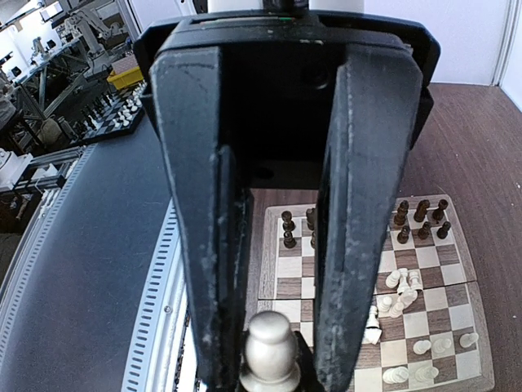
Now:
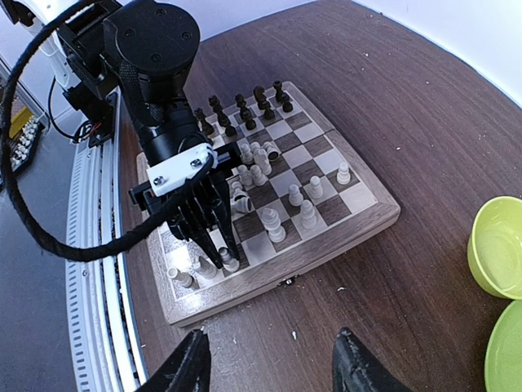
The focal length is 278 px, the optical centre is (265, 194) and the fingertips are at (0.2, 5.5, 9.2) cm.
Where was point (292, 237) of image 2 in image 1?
[401, 383]
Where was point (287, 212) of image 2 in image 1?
[407, 357]
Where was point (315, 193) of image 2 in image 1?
[437, 348]
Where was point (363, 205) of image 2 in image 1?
[469, 373]
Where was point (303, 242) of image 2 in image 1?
[408, 391]
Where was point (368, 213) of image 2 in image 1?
[469, 383]
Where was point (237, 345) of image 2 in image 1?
out of view
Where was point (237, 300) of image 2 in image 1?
out of view
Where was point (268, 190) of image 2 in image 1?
[398, 326]
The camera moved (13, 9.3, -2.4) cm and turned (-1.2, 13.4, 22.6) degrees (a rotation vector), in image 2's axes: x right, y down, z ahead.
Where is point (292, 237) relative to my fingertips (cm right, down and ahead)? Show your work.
In image 1: (401, 383)
Lens distortion: too large to triangulate
Depth: about 29.2 cm
Right of the camera = (x - centre x) * depth / focal length = (292 - 265) * 29.2 / 278 = 2.8 cm
Down from the camera = (y - centre y) * depth / focal length = (237 - 194) * 29.2 / 278 = 4.5 cm
From the fingertips = (right, down, depth) - fingertips = (2.8, 4.5, 29.2) - (0.2, 5.5, 9.2) = (2.6, -1.0, 20.0) cm
Is that point where the fingertips would close? no
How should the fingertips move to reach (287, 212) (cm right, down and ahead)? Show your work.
In image 1: (407, 357)
Lens distortion: too large to triangulate
Depth: about 30.9 cm
Right of the camera = (x - centre x) * depth / focal length = (287 - 265) * 30.9 / 278 = 2.4 cm
Down from the camera = (y - centre y) * depth / focal length = (212 - 194) * 30.9 / 278 = 2.0 cm
From the fingertips = (right, down, depth) - fingertips = (2.4, 2.0, 30.9) - (0.2, 5.5, 9.2) = (2.2, -3.5, 21.7) cm
Is that point where the fingertips would close? no
